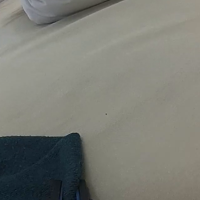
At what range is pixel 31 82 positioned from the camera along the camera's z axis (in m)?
0.191

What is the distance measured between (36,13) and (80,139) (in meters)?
0.291

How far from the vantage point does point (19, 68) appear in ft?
0.728

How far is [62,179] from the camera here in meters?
0.104

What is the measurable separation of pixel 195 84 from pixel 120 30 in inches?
4.70

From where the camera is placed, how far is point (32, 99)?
17.2 cm

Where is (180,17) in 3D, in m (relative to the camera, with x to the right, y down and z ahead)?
(0.104, -0.110, 0.213)

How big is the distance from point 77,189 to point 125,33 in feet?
0.574

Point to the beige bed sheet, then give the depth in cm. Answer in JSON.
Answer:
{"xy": [169, 94], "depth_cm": 13.2}

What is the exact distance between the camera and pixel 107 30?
0.747 feet

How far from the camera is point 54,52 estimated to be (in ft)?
0.744

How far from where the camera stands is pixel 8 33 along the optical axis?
0.375 m

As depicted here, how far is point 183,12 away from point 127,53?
120 mm

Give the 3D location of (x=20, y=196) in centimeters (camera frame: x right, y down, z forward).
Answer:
(-4.9, 5.9, 10.1)

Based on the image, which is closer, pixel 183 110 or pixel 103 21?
pixel 183 110

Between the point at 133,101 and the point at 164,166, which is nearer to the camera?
the point at 164,166

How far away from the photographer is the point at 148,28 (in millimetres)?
207

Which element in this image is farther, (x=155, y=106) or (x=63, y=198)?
(x=155, y=106)
